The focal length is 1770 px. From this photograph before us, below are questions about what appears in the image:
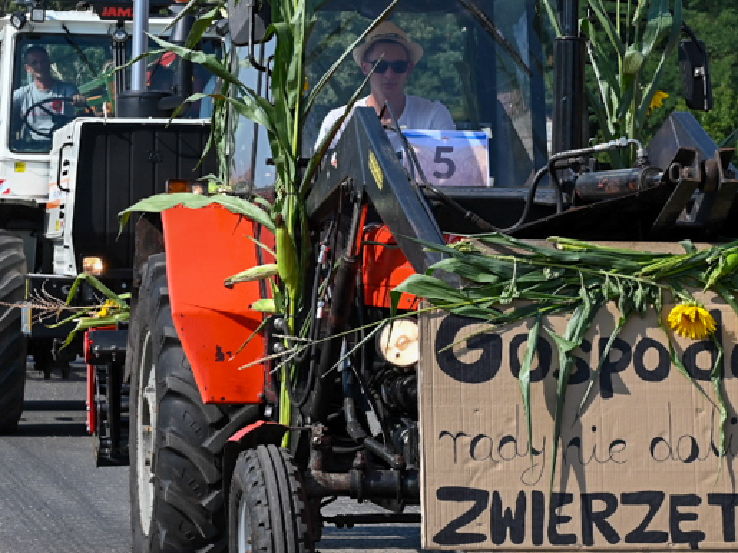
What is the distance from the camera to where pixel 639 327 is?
17.0ft

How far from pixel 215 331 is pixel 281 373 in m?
0.30

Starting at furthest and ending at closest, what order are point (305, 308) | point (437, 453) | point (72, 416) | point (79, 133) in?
point (72, 416), point (79, 133), point (305, 308), point (437, 453)

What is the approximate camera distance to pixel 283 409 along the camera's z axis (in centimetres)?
641

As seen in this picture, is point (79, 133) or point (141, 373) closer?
point (141, 373)

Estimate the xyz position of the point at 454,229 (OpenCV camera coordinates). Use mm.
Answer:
(282, -154, 5842)

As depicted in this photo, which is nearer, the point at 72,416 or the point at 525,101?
the point at 525,101

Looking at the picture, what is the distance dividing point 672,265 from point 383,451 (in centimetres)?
127

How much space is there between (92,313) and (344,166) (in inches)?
156

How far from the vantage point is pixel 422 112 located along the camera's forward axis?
6.80 meters

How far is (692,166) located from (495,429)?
101 centimetres

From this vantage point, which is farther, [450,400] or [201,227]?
[201,227]

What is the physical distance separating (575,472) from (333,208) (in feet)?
4.81

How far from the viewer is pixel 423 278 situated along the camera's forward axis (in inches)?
200

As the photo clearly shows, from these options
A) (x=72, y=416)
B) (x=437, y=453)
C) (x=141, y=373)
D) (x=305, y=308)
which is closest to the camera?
(x=437, y=453)

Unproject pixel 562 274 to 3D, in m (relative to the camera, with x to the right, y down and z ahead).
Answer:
(0.56, -0.01, 5.20)

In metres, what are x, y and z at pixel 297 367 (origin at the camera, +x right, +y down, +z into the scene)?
(-0.26, 0.33, 6.39)

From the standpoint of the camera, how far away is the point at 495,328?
201 inches

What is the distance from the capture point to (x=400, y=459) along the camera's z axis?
5.85 meters

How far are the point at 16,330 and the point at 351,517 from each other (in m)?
6.20

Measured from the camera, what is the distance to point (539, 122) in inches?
273

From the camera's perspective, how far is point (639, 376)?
17.0 feet

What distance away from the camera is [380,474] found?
19.4ft
